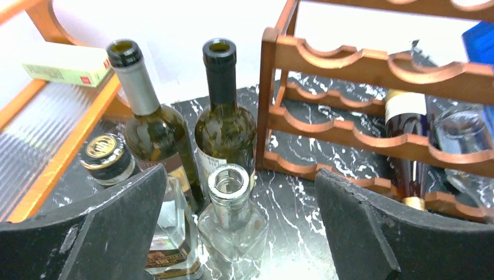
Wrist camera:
end effector lateral offset to the rack at (366, 66) ... right: 5 inches
range to the bottle at (232, 223) ... 8 inches
forward end effector travel left to the rack at (366, 66) ... 6 inches
